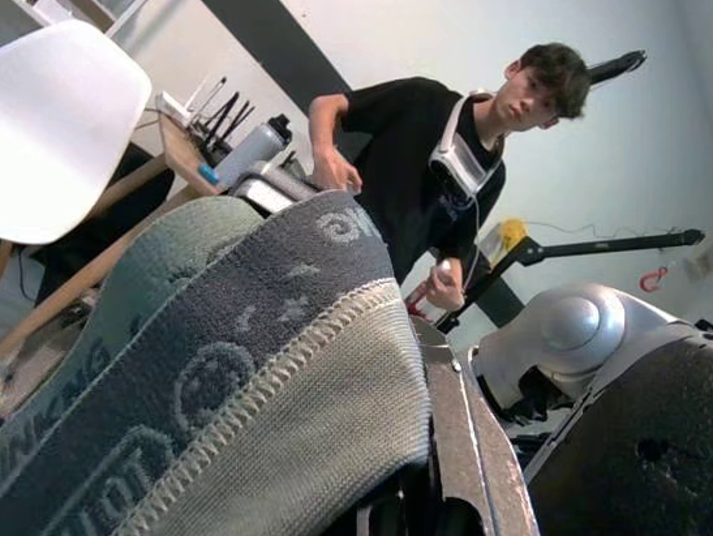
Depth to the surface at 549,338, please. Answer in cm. It's 33.2 cm away.
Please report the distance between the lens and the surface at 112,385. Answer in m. Maybe 0.086 m.
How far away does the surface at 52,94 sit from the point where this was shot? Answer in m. 0.985 m or so.
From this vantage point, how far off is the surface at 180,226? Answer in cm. It's about 9.5 cm away.
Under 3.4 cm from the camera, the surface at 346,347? No.
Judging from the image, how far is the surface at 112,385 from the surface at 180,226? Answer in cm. 2.9 cm
